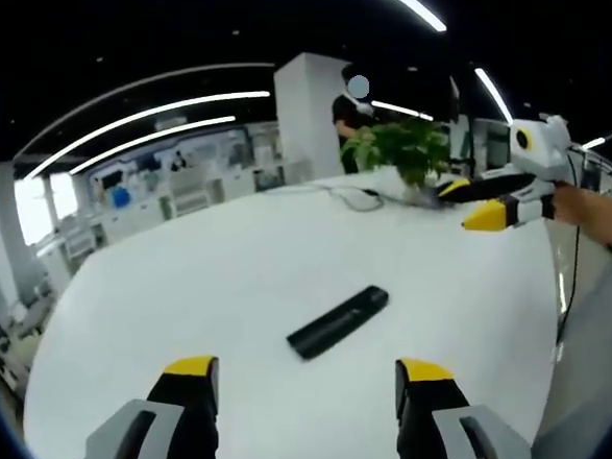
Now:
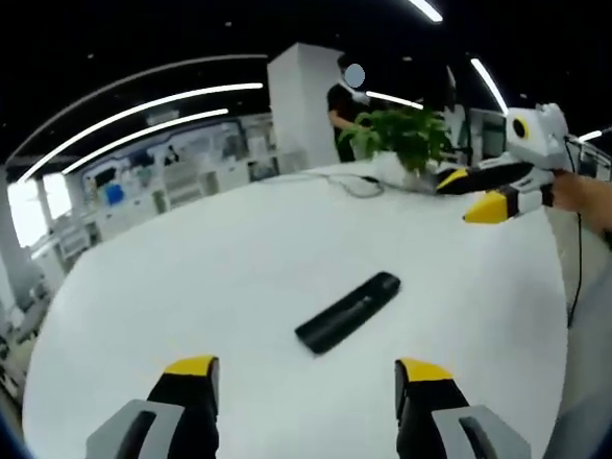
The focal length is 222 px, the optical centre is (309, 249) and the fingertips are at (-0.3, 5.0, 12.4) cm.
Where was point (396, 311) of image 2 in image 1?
[384, 322]
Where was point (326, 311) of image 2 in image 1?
[317, 321]
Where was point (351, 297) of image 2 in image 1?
[341, 309]
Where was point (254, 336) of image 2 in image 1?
[251, 342]
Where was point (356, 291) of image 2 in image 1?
[345, 303]
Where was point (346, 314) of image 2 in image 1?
[335, 324]
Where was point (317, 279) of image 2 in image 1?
[311, 290]
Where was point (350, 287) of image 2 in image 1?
[341, 299]
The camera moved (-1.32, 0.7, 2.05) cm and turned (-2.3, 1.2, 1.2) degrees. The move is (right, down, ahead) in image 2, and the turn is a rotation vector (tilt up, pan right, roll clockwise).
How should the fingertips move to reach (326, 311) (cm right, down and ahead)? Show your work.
Same point in image 1: (317, 321)
Lens distortion: too large to triangulate
Estimated depth: about 24.6 cm
Right of the camera: about 1.9 cm
Down from the camera: about 7.1 cm
From the fingertips = (right, down, depth) - fingertips = (1.9, 7.1, 24.6) - (-0.3, 5.0, 12.4) = (2.2, 2.1, 12.2) cm
Between the fingers? no
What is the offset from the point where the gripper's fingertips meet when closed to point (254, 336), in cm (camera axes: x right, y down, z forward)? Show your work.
Same point in image 1: (251, 342)
Lens distortion: small
Without the rotation = (251, 342) rotated by (2.3, -1.2, -1.2) degrees = (249, 333)
Parallax in x = 249 - 254 = -5 px, too small to triangulate
Estimated depth: about 23.5 cm
Right of the camera: about -6.3 cm
Down from the camera: about 10.0 cm
From the fingertips = (right, down, depth) - fingertips = (-6.3, 10.0, 23.5) - (-0.3, 5.0, 12.4) = (-6.0, 5.0, 11.1) cm
Between the fingers? no
